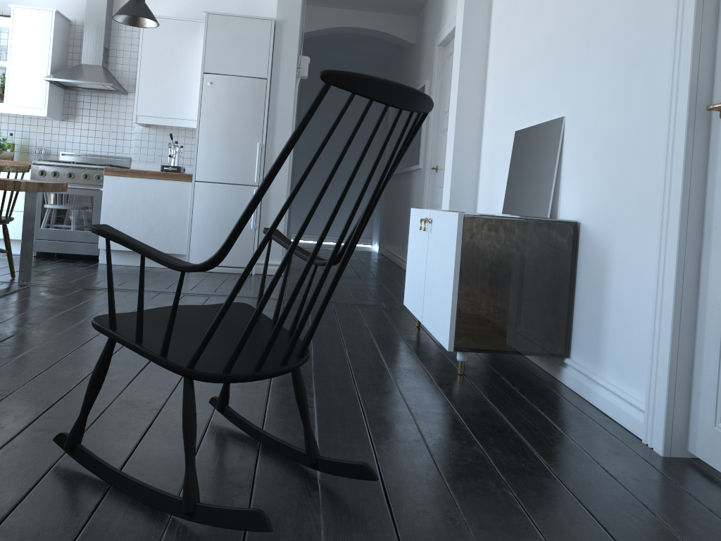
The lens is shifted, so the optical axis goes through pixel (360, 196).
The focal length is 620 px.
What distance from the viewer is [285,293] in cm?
483

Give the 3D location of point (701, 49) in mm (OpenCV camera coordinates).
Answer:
(1109, -477, 2016)

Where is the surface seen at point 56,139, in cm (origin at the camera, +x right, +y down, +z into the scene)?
(-311, -58, 635)

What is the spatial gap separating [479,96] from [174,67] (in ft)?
10.1

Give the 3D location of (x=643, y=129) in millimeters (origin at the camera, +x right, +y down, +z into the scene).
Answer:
(1060, -249, 2318)

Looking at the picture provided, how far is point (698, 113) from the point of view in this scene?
2.02m

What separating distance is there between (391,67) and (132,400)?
826 cm

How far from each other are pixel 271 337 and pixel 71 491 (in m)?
0.61

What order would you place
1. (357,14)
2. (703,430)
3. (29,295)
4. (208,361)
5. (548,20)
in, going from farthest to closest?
(357,14), (29,295), (548,20), (703,430), (208,361)

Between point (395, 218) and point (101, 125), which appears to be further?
point (395, 218)

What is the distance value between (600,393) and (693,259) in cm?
73

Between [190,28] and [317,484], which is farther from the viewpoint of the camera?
[190,28]

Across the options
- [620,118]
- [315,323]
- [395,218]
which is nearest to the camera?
[315,323]

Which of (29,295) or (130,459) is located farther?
(29,295)

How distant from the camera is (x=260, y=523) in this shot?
49.7 inches

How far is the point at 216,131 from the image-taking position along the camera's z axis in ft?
18.6

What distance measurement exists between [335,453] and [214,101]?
435 cm

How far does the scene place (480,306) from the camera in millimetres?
7402

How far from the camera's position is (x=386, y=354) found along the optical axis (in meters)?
3.07

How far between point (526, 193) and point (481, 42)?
155 centimetres

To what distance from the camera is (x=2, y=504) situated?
141 centimetres

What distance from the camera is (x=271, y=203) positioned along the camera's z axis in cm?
579

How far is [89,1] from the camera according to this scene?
20.3ft
